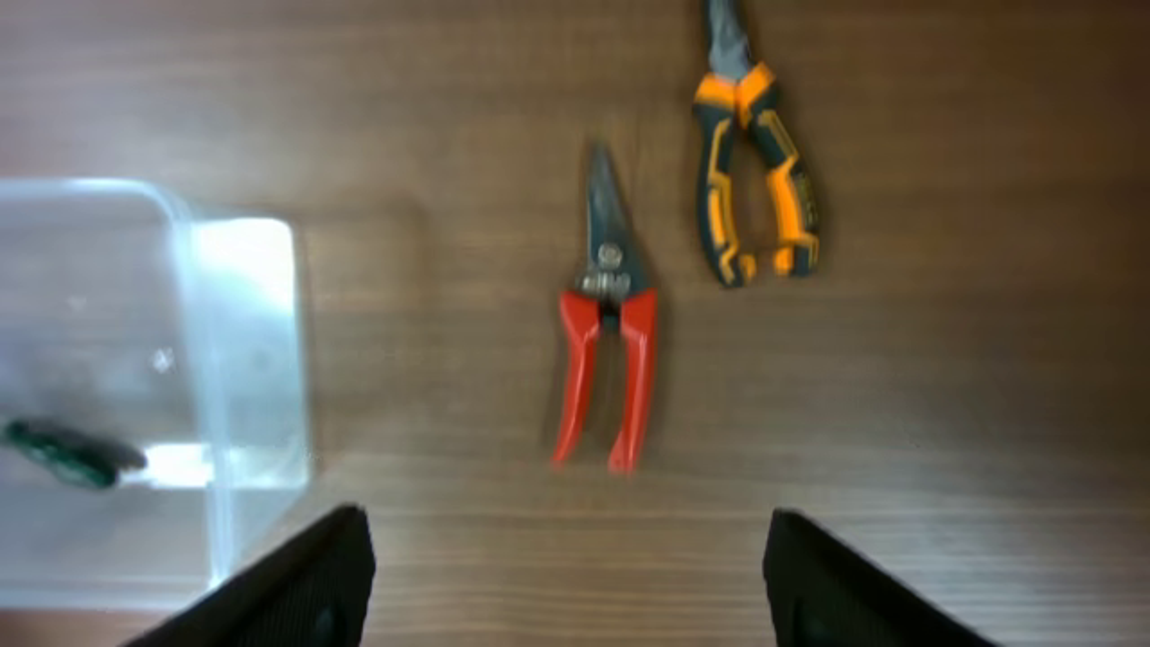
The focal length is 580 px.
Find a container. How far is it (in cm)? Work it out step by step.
Location: (153, 356)
Edges: (155, 187), (155, 608)
Size in the image = 608 − 187 = 421 px
Physical size ≈ 26.2 cm
Distance from the camera = focal length × physical size ÷ size in the image = 580 × 26.2 ÷ 421 = 36.1 cm
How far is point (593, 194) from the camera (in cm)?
30.6
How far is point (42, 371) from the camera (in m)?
0.347
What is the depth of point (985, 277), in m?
0.300
